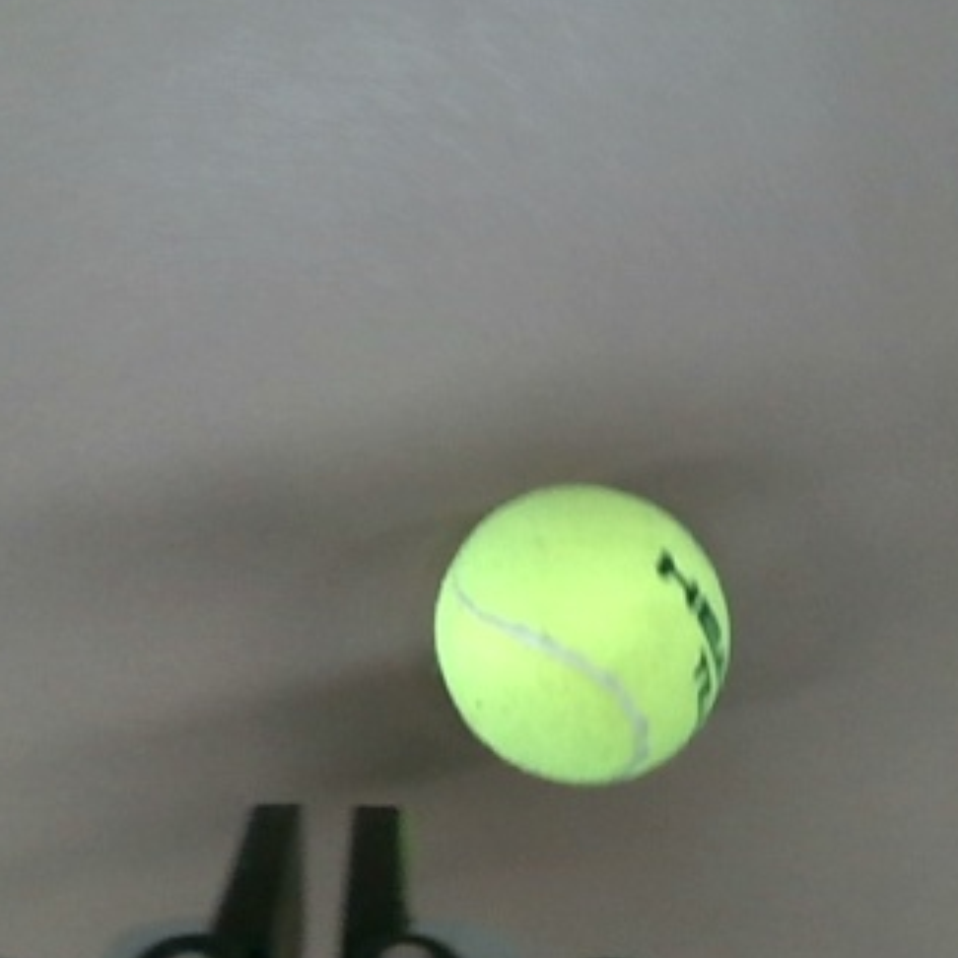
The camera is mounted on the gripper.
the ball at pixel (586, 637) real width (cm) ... 6.6
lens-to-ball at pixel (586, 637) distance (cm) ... 24.0
